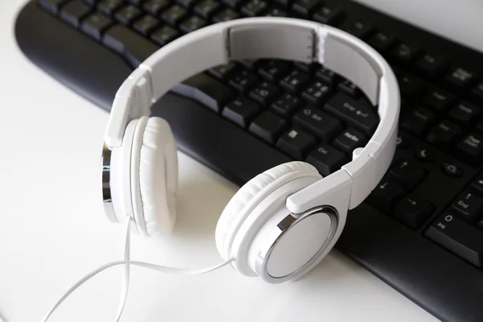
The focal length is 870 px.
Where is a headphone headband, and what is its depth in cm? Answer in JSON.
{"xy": [271, 47], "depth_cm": 58.4}
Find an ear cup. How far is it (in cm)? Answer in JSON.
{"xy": [154, 176], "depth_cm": 47.8}
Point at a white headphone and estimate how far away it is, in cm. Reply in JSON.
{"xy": [275, 194], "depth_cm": 45.5}
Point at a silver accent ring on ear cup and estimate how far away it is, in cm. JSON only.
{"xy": [281, 233], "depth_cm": 44.6}
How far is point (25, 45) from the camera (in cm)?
63.9
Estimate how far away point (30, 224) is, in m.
0.522
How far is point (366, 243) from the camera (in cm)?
49.1
